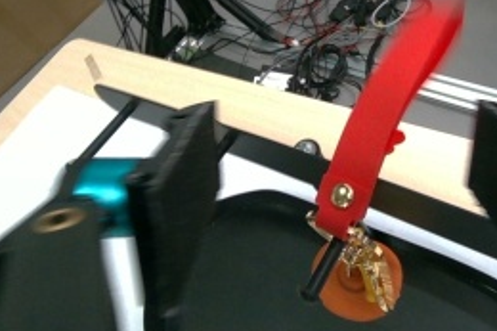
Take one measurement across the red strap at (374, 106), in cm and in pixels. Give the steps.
Real span ≈ 1.5 cm
Endpoints: (359, 98), (400, 119)
Span in pixels = sqrt((400 - 359)^2 + (119 - 98)^2) = 46 px
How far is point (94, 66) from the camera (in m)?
0.570
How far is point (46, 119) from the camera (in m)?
0.515
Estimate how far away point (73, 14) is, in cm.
180.4
